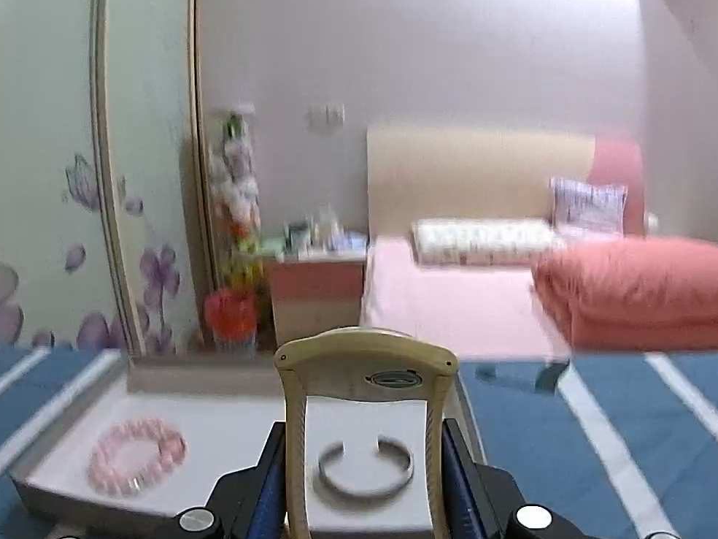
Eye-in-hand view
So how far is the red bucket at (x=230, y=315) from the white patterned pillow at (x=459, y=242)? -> 1.063 m.
